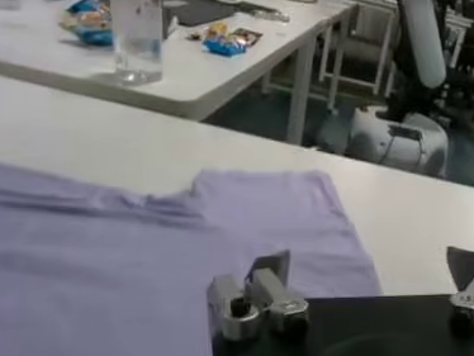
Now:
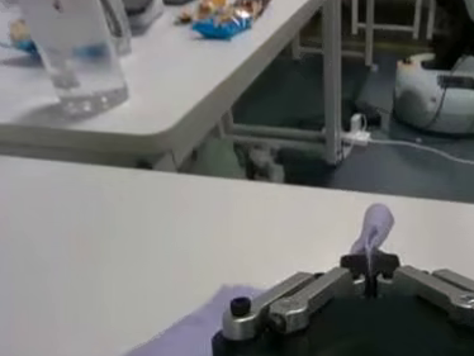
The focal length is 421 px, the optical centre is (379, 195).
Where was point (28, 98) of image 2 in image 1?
[89, 66]
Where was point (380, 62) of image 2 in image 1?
[341, 108]
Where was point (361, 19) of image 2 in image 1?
[329, 69]
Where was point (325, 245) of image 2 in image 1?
[293, 167]
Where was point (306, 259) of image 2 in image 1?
[281, 170]
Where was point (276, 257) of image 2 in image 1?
[265, 167]
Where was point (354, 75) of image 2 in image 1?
[315, 116]
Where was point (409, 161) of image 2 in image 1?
hidden
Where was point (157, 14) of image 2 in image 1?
[173, 29]
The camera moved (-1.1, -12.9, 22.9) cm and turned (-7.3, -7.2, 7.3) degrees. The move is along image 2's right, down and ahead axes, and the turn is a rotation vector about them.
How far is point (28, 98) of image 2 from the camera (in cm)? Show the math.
In image 1: (89, 66)
Lens distortion: small
Corrected for the turn = (89, 66) rotated by (7.3, 7.2, -7.3) degrees = (135, 51)
Disparity in x = 135 - 28 = 107 px
Pixels from centre = 135 - 379 = -244 px
Depth = (focal length × move right - pixels from centre × move ahead) / disparity = (421 × (-1.1) - (-244) × 22.9) / 107 = (-463.1 - (-5587.6)) / 107 = 5124.5 / 107 = 47.9 cm
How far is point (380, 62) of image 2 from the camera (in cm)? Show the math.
In image 1: (341, 108)
Lens distortion: small
Corrected for the turn = (341, 108) rotated by (7.3, 7.2, -7.3) degrees = (379, 53)
Disparity in y = 53 - 62 = -9 px, too small to triangulate
Estimated depth ≈ 288.0 cm
